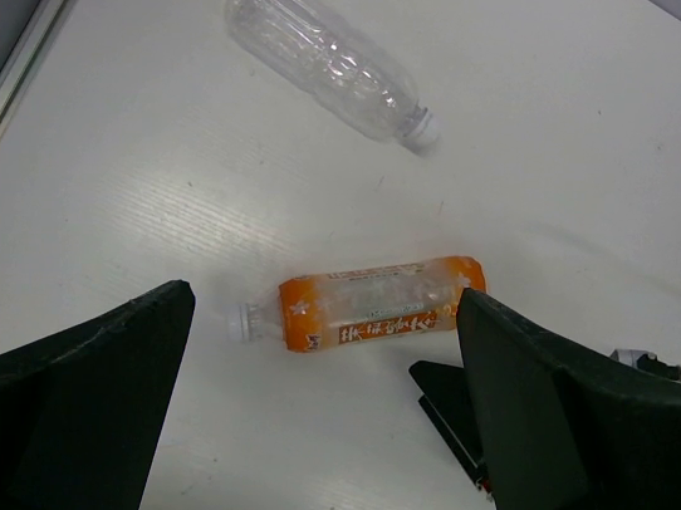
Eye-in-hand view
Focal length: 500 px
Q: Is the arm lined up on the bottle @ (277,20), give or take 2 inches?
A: no
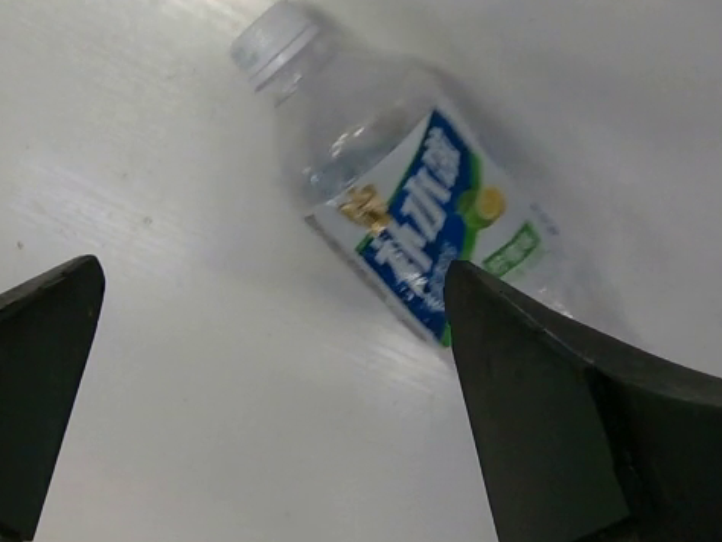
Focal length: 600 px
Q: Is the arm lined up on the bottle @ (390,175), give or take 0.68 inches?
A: no
